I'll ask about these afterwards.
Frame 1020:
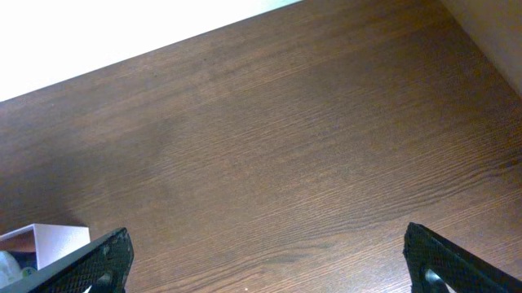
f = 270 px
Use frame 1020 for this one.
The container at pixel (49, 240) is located 13.2 inches from the end effector's fingertips.
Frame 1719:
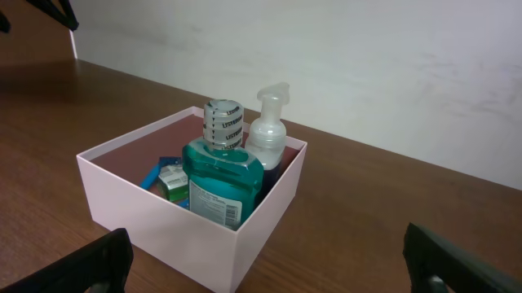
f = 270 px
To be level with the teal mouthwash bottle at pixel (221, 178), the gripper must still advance 4.7 inches.
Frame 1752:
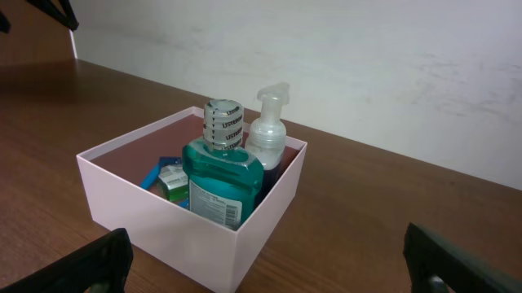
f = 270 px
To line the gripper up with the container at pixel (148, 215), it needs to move 4.2 inches left.
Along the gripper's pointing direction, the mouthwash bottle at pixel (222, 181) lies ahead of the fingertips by 4.7 inches.
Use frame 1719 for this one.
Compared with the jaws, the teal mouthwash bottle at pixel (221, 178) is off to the left.
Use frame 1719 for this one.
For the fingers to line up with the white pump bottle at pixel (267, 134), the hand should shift 0.3 inches right.
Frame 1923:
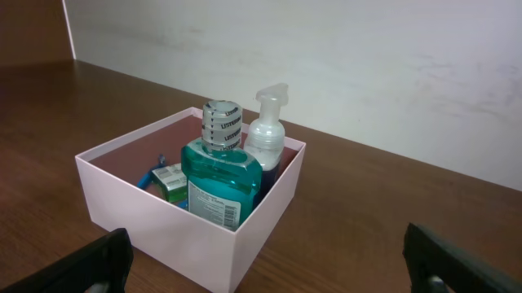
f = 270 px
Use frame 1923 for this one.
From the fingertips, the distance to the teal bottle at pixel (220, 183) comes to 5.3 inches.
